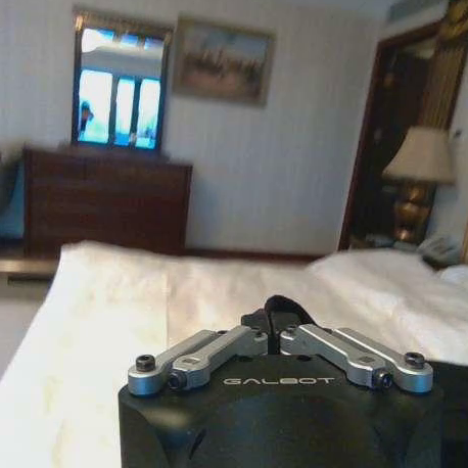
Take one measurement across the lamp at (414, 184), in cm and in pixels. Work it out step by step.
True size: about 60.7 cm
Edge pixels: (395, 219), (443, 131)
Size in the image = sqrt((443 - 395)^2 + (219 - 131)^2) = 100 px
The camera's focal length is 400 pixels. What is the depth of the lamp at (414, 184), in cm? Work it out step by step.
Distance from the camera = focal length * true size / size in the image = 400 * 60.7 / 100 = 242.8 cm
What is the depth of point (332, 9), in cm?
342.3
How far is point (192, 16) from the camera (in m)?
3.178
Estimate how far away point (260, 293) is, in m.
1.383
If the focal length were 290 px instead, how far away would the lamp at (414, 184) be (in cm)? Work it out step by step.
Distance from the camera = focal length * true size / size in the image = 290 * 60.7 / 100 = 176.0 cm
